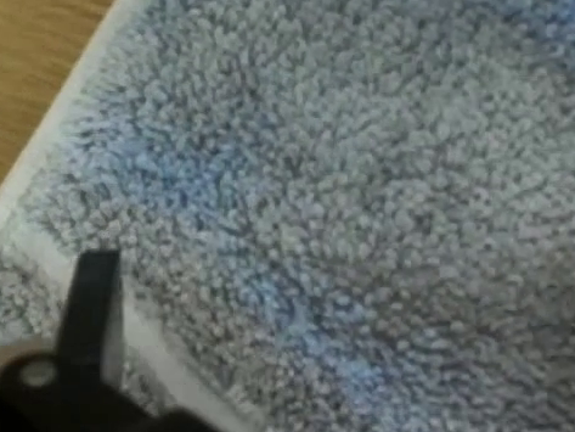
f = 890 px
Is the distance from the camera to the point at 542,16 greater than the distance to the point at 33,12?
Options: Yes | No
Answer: No
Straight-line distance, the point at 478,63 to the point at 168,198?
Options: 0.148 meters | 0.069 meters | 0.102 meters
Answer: 0.069 meters
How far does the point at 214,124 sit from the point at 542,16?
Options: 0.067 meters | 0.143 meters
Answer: 0.067 meters
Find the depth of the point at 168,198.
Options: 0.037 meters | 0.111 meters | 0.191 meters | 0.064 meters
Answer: 0.191 meters
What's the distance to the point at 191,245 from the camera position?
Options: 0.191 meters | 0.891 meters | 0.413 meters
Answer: 0.191 meters
